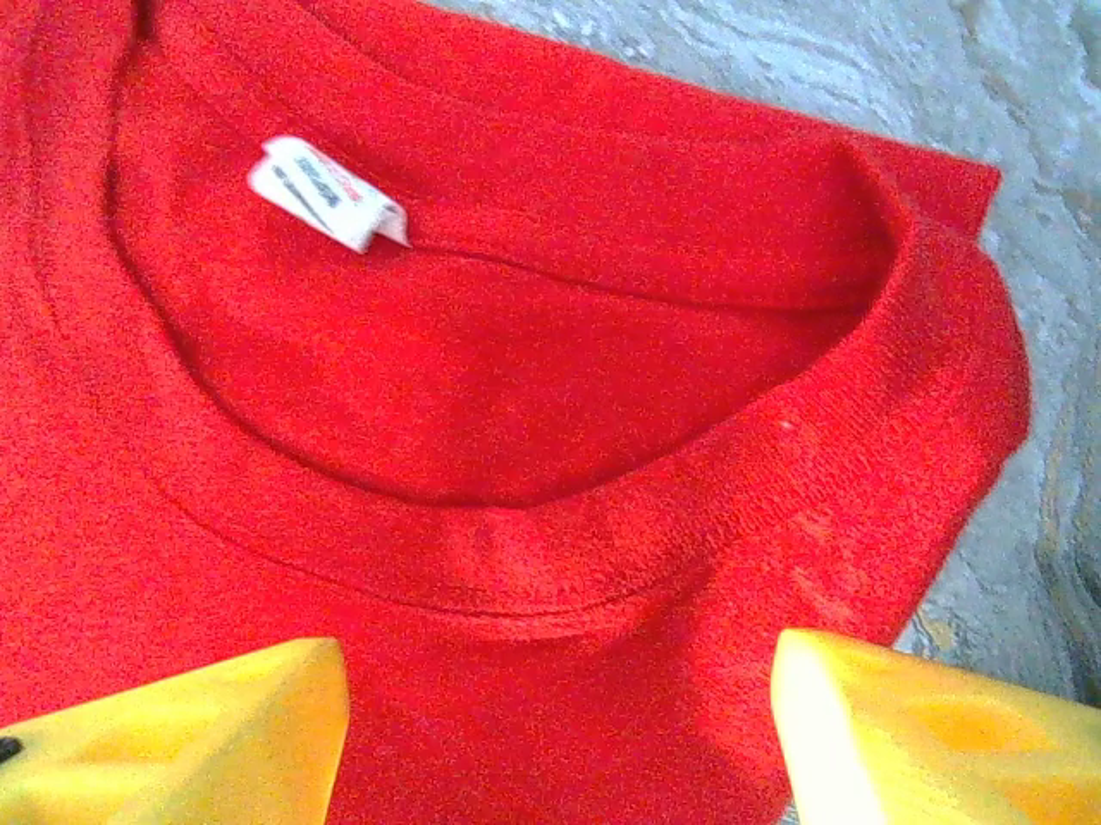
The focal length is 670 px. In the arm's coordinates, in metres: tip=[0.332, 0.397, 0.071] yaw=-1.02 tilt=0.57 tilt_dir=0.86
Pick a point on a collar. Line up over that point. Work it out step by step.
Collar: pixel (516, 550)
Spot straight below the gripper: (590, 623)
Error right in the image ≈ -0.014 m
Error up in the image ≈ 0.013 m
Image right, in the arm's axes = (cos(yaw), sin(yaw)) = (cos(-1.02), sin(-1.02)) = (0.523, -0.852)
Image up, in the arm's axes = (-sin(yaw), cos(yaw)) = (0.852, 0.523)
Move = error right · image right + error up · image up = -0.014 · (0.523, -0.852) + 0.013 · (0.852, 0.523) = (0.004, 0.019) m
New position = tip + move = (0.332, 0.397) + (0.004, 0.019) = (0.336, 0.416) m
Distance to move = √(0.004² + 0.019²) = 0.019 m
Lined up already (within 0.02 m)? 0.019 < 0.02, so yes
